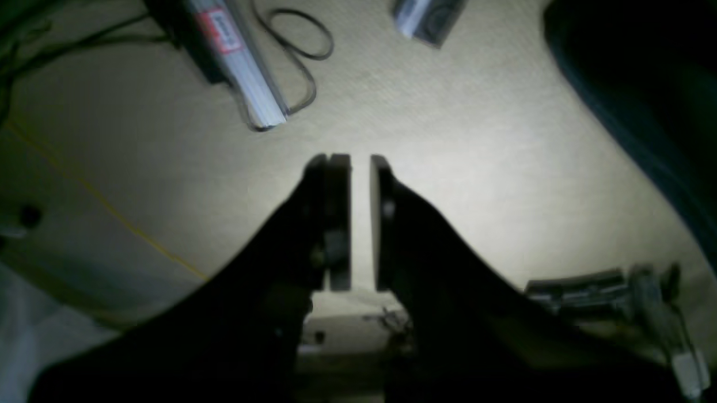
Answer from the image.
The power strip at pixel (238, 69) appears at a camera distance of 68.7 cm.
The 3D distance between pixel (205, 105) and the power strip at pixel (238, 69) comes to 20.0 cm.
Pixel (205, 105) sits 82.6 cm from the camera.
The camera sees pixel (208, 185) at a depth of 102.0 cm.
